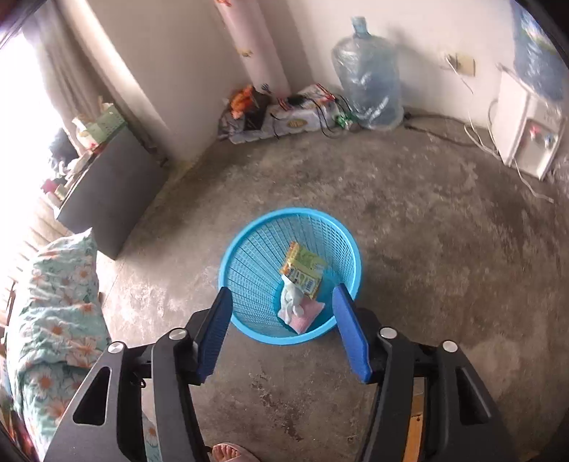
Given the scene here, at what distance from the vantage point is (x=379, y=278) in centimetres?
51.8

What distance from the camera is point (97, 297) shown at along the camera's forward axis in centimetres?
38.6

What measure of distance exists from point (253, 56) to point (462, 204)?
1.03 meters

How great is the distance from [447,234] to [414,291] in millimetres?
201

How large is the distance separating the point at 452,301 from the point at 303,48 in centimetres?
119.9

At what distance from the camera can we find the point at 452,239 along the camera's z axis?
49.9 centimetres

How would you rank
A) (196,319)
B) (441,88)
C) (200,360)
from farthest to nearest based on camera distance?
(441,88) → (196,319) → (200,360)

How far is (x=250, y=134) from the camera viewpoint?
3.225ft

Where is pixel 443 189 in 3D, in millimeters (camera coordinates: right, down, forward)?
(520, -138, 587)

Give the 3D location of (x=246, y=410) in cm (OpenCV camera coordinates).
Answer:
(-9.5, 45.4, 42.5)

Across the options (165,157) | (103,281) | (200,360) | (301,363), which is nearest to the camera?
(200,360)

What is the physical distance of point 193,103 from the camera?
97.3 cm

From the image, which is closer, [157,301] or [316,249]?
[316,249]

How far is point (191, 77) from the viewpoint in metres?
0.89

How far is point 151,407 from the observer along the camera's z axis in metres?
0.46

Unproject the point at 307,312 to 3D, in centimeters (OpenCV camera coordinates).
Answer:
(5.0, 17.8, 46.4)

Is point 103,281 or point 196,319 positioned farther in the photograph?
point 103,281

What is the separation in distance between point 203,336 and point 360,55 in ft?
3.00

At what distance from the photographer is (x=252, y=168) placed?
90.4 centimetres

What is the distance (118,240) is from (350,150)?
1157mm

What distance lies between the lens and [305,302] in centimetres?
46.3

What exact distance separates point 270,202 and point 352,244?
454mm

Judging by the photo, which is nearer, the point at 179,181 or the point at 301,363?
the point at 301,363
